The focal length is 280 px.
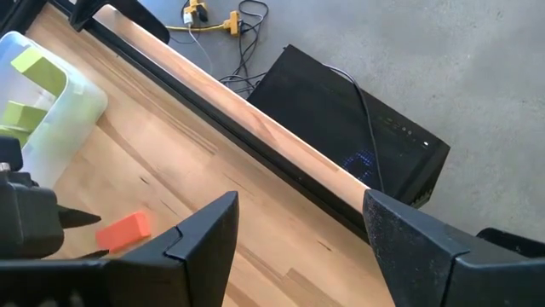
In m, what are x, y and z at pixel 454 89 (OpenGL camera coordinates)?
(0.710, 0.260, -1.100)

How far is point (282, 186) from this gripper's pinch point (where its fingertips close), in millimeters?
199

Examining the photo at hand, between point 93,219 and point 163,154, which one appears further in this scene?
point 163,154

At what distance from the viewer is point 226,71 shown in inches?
51.92

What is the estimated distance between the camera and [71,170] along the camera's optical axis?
37.1 cm

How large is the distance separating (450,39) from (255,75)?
834mm

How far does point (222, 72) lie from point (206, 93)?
1.057m

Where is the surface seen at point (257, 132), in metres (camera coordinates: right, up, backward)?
(-0.022, 0.024, -0.315)

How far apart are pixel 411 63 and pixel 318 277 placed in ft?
3.696

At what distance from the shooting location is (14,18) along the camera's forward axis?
407 millimetres

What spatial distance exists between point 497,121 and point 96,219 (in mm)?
1300

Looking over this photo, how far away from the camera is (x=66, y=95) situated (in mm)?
311

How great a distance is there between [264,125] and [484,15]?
1.282 m

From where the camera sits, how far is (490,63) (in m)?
1.084

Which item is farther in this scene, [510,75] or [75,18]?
[510,75]

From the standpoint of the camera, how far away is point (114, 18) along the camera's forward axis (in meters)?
0.379

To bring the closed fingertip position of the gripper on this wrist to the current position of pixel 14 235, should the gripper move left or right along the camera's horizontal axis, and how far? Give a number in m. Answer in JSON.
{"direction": "left", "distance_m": 0.165}

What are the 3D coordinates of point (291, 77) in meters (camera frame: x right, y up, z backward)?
(0.037, 0.195, -0.704)

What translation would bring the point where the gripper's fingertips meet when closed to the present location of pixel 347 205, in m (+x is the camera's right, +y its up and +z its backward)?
(0.060, -0.033, -0.168)

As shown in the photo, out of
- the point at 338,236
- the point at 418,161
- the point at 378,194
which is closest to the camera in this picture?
the point at 378,194

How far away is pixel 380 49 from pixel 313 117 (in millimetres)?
714

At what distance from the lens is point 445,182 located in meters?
1.059

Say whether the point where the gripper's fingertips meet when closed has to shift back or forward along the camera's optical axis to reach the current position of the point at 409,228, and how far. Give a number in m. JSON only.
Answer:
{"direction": "back", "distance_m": 0.035}

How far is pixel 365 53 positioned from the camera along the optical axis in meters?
1.195

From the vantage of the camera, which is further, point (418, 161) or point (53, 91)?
point (418, 161)

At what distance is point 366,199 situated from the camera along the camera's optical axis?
0.103 meters

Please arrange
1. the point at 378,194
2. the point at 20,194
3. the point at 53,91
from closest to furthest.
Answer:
1. the point at 378,194
2. the point at 20,194
3. the point at 53,91
